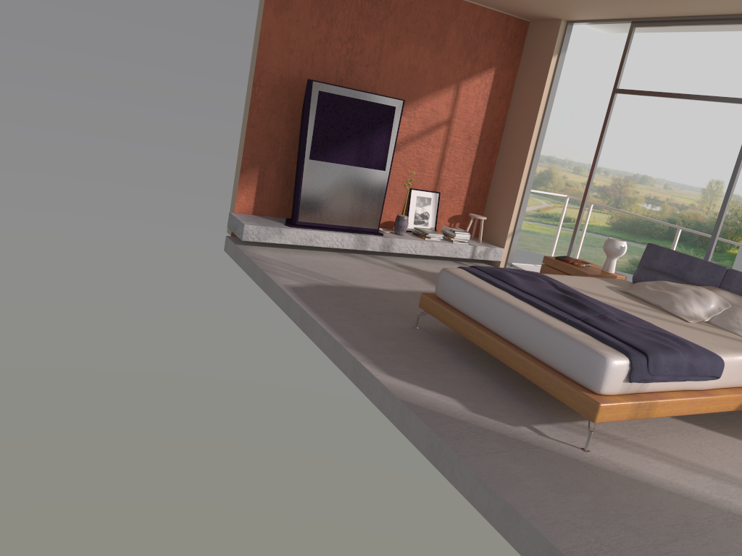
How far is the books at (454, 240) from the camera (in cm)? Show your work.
Opposite edges: (442, 237), (468, 242)
Actual size: about 33.7 cm
Apparent size = sqrt((468 - 442)^2 + (242 - 237)^2) = 26 px
Focal length: about 640 px
Distance = focal length * actual size / apparent size = 640 * 33.7 / 26 = 829.5 cm
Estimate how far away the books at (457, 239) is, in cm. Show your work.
Opposite edges: (443, 237), (468, 242)
Actual size: about 32.9 cm
Apparent size = sqrt((468 - 443)^2 + (242 - 237)^2) = 25 px
Distance = focal length * actual size / apparent size = 640 * 32.9 / 25 = 842.2 cm
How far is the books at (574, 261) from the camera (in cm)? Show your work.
Opposite edges: (554, 256), (590, 266)
Actual size: about 38.1 cm
Apparent size = sqrt((590 - 554)^2 + (266 - 256)^2) = 37 px
Distance = focal length * actual size / apparent size = 640 * 38.1 / 37 = 659.0 cm
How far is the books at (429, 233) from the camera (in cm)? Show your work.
Opposite edges: (412, 231), (442, 237)
Actual size: about 39.3 cm
Apparent size = sqrt((442 - 412)^2 + (237 - 231)^2) = 31 px
Distance = focal length * actual size / apparent size = 640 * 39.3 / 31 = 811.4 cm
